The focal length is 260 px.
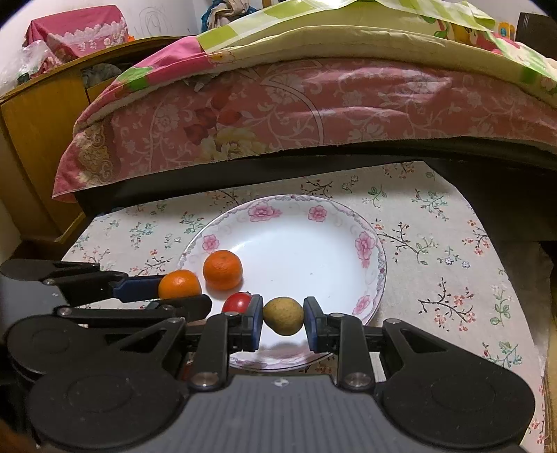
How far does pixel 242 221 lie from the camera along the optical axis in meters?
0.28

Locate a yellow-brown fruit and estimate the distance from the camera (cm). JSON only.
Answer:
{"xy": [283, 315], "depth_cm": 13.4}

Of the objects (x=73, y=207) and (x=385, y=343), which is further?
(x=73, y=207)

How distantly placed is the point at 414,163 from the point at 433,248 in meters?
0.11

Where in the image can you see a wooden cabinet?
[31, 139]

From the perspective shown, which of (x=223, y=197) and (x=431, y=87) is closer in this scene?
(x=431, y=87)

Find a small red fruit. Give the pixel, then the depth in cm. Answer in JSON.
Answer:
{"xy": [237, 302], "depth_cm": 19.1}

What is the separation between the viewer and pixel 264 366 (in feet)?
0.50

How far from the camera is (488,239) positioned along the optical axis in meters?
0.22

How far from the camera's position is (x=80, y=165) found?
351 mm

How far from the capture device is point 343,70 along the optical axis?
250mm

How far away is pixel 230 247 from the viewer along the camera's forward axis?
0.27 meters

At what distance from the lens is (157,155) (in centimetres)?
33.6

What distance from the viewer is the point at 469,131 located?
24.4 cm

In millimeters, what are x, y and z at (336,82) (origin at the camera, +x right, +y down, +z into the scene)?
(64, -184, 253)

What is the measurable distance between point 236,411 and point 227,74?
345mm

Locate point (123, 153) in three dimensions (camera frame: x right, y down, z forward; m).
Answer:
(-0.257, -0.145, 0.349)

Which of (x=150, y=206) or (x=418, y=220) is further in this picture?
(x=150, y=206)

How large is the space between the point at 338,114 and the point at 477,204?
0.24 meters

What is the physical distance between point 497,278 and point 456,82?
0.771ft
